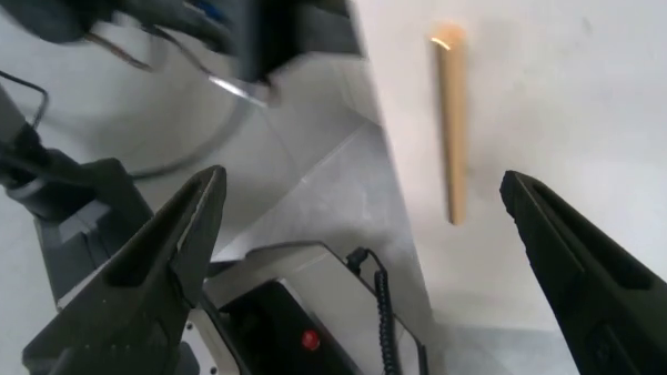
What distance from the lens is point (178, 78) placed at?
0.699 metres

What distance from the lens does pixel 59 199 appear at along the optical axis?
508 millimetres

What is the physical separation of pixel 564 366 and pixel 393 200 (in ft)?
1.544

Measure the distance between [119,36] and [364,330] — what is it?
709 millimetres

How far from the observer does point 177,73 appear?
69.2 cm

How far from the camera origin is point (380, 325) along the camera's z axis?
0.745m

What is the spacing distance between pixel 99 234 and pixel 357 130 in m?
0.700

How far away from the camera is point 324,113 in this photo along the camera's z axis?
962mm

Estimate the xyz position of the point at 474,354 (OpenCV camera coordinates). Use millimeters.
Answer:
(265, 314, 677)

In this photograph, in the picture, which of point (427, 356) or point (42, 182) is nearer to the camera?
point (42, 182)

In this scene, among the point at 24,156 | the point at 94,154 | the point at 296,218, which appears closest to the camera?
the point at 24,156

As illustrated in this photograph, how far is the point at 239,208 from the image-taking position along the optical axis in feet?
3.160

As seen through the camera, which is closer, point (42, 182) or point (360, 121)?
point (42, 182)

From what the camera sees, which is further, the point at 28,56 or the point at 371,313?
the point at 371,313

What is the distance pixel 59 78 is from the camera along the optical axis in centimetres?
59.8

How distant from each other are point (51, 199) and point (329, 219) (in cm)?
57.1

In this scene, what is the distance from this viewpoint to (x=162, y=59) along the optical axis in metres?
0.665

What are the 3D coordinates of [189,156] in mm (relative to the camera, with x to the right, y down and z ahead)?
(-316, -67, 808)

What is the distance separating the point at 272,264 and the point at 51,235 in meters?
0.454

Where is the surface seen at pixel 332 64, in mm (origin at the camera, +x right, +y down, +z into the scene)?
(-2, -299, 889)

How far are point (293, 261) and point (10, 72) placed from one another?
0.627 meters

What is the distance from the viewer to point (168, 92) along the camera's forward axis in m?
0.704

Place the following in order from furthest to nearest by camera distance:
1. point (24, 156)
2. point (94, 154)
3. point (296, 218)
point (296, 218)
point (94, 154)
point (24, 156)
